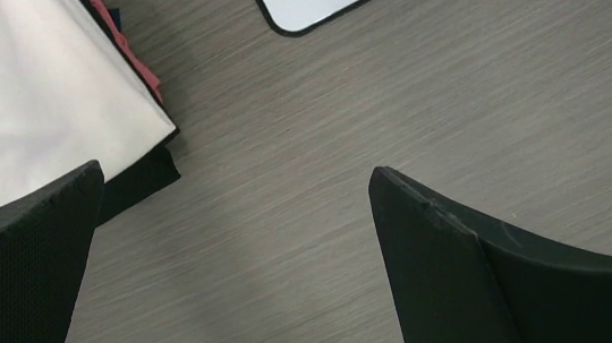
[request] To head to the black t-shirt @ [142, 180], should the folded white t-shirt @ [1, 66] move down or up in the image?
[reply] down
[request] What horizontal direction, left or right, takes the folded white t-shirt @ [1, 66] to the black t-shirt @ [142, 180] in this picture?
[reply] right
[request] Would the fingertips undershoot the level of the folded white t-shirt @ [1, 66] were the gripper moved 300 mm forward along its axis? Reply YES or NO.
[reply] NO
